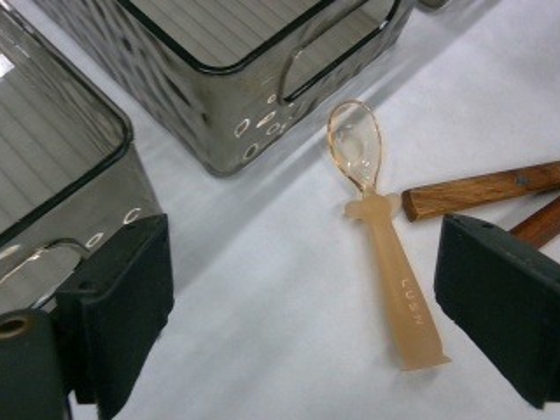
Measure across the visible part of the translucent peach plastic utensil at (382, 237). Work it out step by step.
Actual size ≈ 14.0 cm
Edge pixels: (342, 104), (422, 369)
Size in the image = √((422 − 342)² + (369 − 104)²) = 277 px
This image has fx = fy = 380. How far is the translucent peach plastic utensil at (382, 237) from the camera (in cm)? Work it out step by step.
Depth = focal length × actual size / size in the image = 380 × 14.0 / 277 = 19.2 cm
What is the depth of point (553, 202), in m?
0.187
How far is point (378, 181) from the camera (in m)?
0.199
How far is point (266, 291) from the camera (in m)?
0.172
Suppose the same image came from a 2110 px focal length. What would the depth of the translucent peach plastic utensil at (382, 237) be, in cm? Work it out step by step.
Depth = focal length × actual size / size in the image = 2110 × 14.0 / 277 = 106.6 cm
